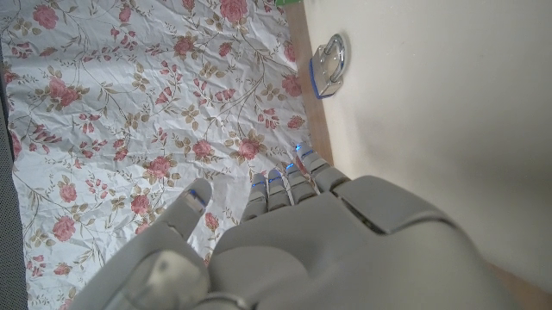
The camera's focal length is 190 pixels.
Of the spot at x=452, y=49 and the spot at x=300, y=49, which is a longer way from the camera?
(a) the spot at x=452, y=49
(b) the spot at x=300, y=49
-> (b)
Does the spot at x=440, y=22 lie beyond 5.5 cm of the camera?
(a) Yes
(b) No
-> (a)
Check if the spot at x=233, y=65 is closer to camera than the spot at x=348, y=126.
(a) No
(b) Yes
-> (a)
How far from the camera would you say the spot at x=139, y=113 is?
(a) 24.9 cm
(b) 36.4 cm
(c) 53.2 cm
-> (c)
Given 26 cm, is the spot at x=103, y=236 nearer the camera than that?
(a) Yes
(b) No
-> (b)
